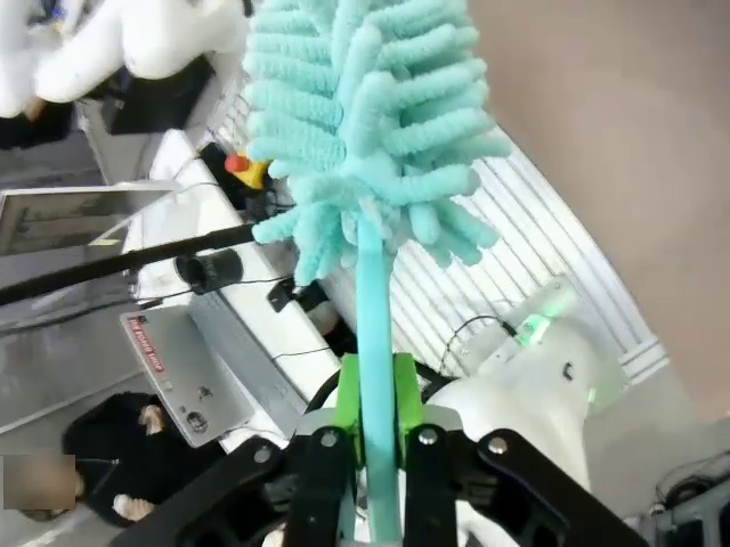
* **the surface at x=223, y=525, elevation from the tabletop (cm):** 49.0
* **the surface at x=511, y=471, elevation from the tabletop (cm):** 44.5
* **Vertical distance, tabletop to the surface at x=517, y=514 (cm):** 44.8
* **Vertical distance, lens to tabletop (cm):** 52.2
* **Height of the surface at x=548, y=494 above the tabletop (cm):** 44.8
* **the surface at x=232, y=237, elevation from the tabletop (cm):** 22.4
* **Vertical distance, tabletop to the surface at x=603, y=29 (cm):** 0.0
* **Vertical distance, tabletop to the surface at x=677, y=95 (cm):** 0.0
